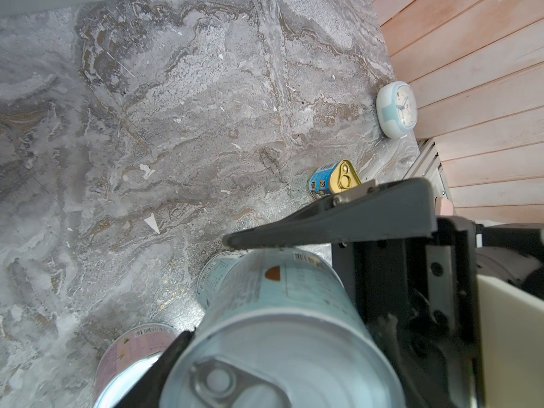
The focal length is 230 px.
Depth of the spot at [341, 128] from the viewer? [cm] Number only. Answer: 39.0
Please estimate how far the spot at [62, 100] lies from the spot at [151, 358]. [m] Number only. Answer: 0.212
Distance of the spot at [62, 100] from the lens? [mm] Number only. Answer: 203
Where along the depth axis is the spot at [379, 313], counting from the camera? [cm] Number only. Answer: 11.9
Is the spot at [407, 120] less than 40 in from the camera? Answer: yes
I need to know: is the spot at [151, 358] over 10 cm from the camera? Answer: yes
